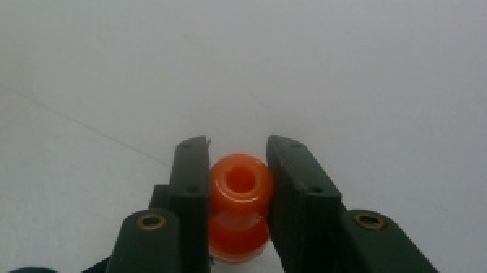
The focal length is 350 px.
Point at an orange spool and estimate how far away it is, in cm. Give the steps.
Position in the image: (242, 184)
Opposite edges: (239, 262), (243, 155)
Size in pixels = √((243 - 239)² + (262 - 155)²) = 107 px
Real size ≈ 2.9 cm
Distance = focal length × real size / size in pixels = 350 × 2.9 / 107 = 9.5 cm
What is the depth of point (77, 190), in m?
0.159
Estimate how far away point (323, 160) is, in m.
0.167
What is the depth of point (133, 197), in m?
0.156
